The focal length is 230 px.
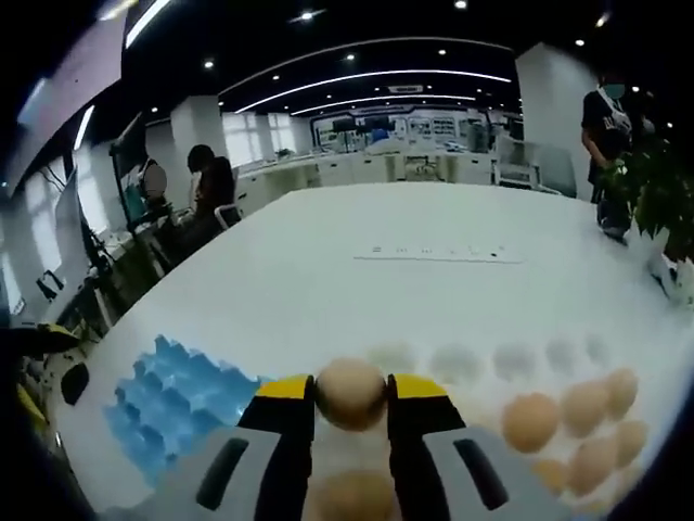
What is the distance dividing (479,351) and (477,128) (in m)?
3.377

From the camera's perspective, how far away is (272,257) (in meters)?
0.425

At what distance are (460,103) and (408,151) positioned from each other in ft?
14.494

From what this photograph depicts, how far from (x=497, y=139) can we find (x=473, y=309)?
2897 millimetres

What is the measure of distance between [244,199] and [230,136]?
3.211 meters

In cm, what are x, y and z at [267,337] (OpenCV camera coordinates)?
(-9.7, 8.0, 24.7)

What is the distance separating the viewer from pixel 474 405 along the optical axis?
0.396 ft

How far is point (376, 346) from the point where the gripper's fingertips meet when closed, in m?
0.095

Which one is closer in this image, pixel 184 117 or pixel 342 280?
pixel 342 280

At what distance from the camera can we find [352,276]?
13.18 inches

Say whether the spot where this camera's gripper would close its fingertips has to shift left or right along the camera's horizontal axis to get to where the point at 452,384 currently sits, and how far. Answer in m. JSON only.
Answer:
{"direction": "right", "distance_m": 0.064}

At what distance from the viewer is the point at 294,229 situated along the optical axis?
54.5cm

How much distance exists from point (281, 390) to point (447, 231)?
0.427 meters

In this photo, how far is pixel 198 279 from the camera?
1.289ft

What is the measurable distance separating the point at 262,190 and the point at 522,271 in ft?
10.405

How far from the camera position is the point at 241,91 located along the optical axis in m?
3.450

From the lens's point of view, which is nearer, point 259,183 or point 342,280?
point 342,280

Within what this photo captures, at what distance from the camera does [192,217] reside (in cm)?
159.3

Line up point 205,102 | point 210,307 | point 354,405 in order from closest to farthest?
point 354,405 → point 210,307 → point 205,102

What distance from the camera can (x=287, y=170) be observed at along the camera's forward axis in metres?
3.272

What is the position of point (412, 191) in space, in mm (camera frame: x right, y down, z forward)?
(208, -260, 725)

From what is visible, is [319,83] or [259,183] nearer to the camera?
[259,183]

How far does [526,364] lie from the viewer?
0.142 metres

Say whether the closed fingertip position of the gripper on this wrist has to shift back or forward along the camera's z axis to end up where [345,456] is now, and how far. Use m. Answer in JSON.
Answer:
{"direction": "back", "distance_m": 0.024}

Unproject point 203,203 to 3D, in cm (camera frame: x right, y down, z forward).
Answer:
(-120.6, -53.3, 154.1)

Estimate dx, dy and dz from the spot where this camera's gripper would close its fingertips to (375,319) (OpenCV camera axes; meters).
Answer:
(0.016, 0.002, 0.125)

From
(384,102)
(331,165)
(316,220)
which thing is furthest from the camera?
(384,102)
